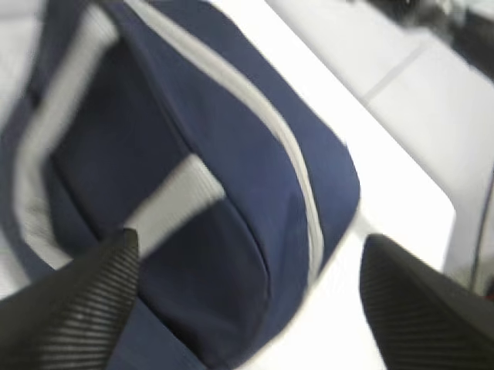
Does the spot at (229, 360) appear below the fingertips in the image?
yes

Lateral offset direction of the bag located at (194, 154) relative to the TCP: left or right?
left

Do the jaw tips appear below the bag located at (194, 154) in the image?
yes

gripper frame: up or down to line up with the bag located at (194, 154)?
up

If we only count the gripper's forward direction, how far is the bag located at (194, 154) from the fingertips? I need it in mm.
54 millimetres

